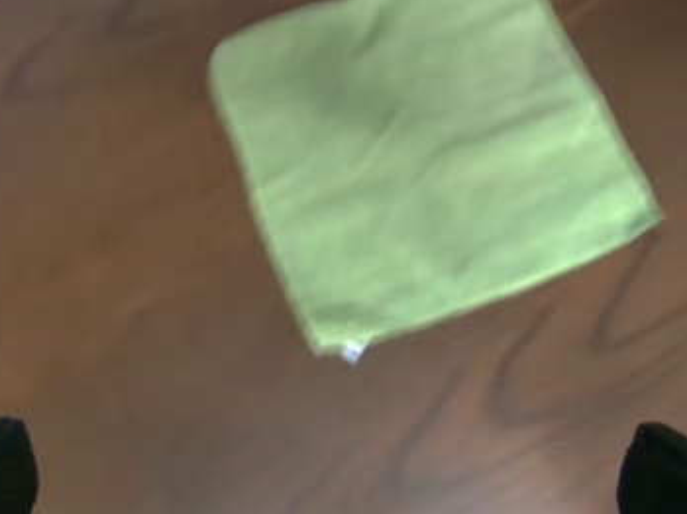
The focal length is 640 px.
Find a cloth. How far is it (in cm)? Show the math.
Position in the image: (444, 179)
Opposite edges: (256, 207), (590, 80)
Span in pixels = sqrt((590 - 256)^2 + (207 - 80)^2) = 357 px
Physical span ≈ 30.8 cm
Depth = focal length * physical span / span in pixels = 640 * 30.8 / 357 = 55.2 cm
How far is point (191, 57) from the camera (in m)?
0.582
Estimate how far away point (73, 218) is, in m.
0.552
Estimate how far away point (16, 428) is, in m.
0.093
